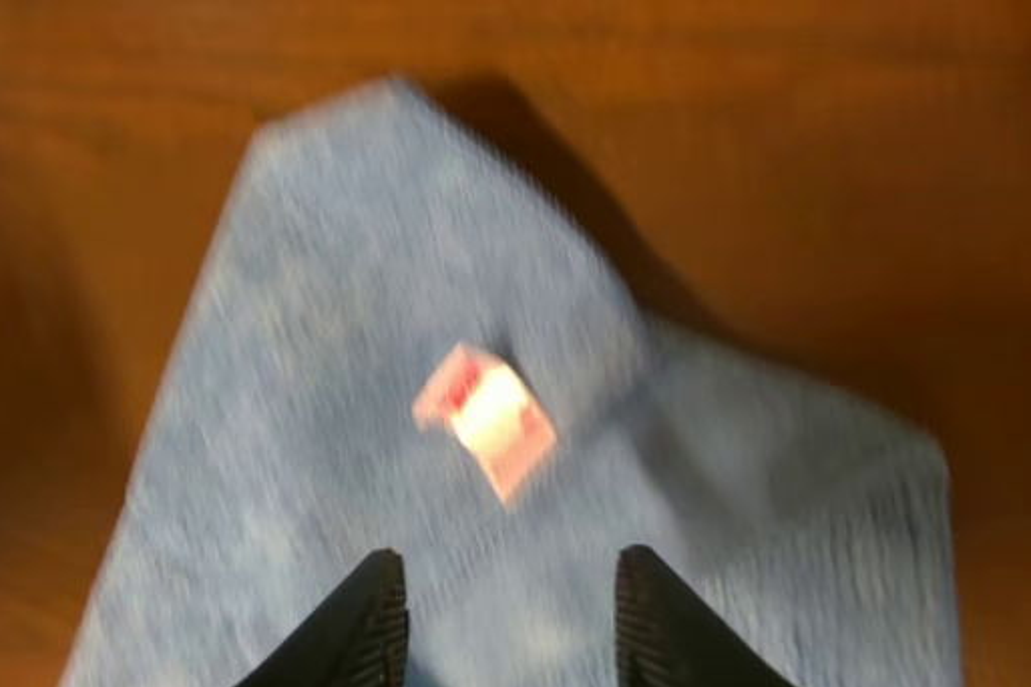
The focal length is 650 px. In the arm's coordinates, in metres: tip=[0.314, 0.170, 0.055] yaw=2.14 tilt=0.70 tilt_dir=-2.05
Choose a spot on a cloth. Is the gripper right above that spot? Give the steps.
Cloth: pixel (394, 252)
Spot straight below the gripper: (607, 548)
Gap right in the image ≈ -0.056 m
Gap up in the image ≈ 0.076 m
Image right, in the arm's axes = (cos(yaw), sin(yaw)) = (cos(2.14), sin(2.14)) = (-0.539, 0.842)
Image up, in the arm's axes = (-sin(yaw), cos(yaw)) = (-0.842, -0.539)
Move = gap right × image right + gap up × image up = -0.056 × (-0.539, 0.842) + 0.076 × (-0.842, -0.539) = (-0.034, -0.088) m
New position = tip + move = (0.314, 0.170) + (-0.034, -0.088) = (0.280, 0.082) m
Length of the move = √((-0.034)² + (-0.088)²) = 0.094 m
Lined up (within 0.02 m)? 0.094 ≥ 0.02, so no
